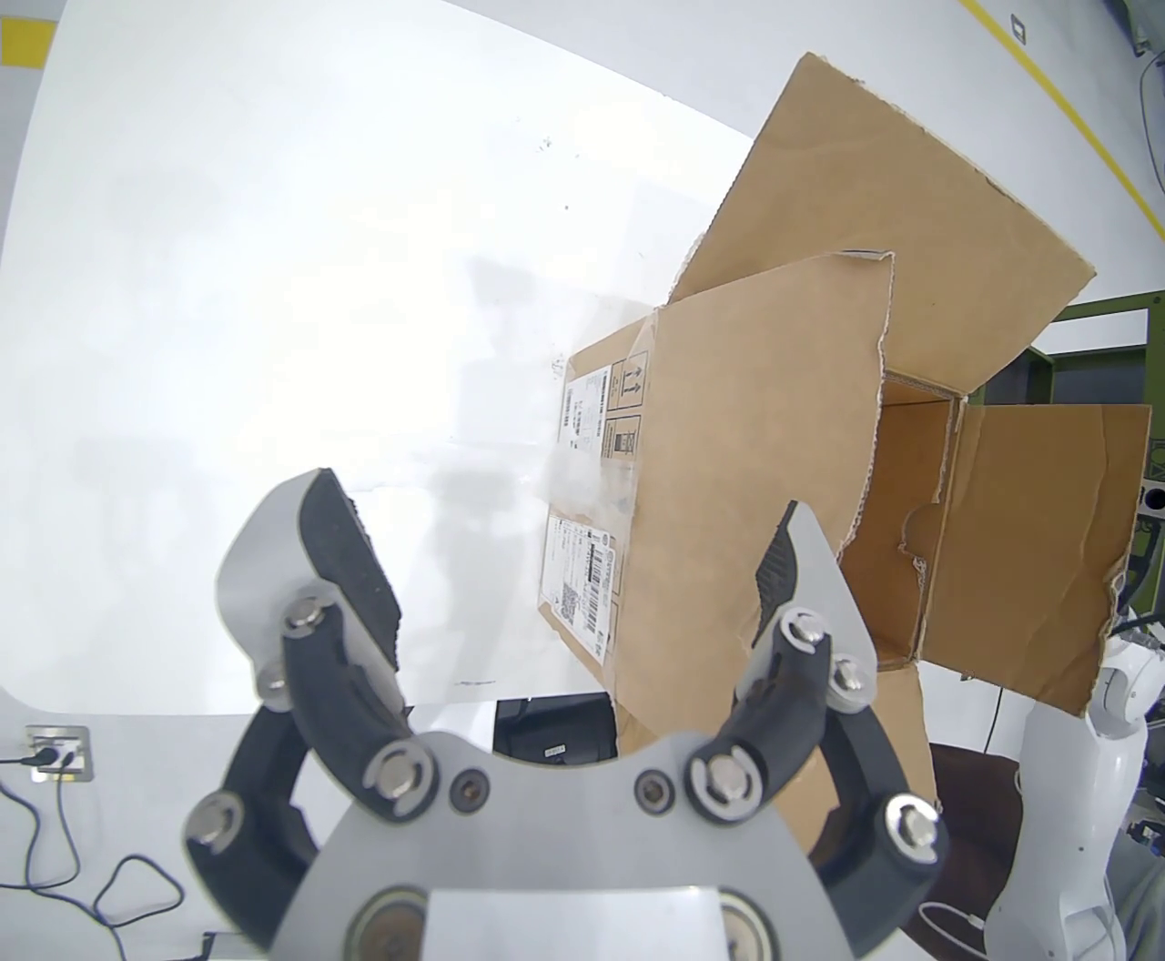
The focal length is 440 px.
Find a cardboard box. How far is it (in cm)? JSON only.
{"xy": [803, 365], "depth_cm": 16.0}
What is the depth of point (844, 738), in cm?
7.7
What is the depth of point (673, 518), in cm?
21.7
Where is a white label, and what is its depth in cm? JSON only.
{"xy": [584, 405], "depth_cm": 33.7}
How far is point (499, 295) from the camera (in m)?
0.37
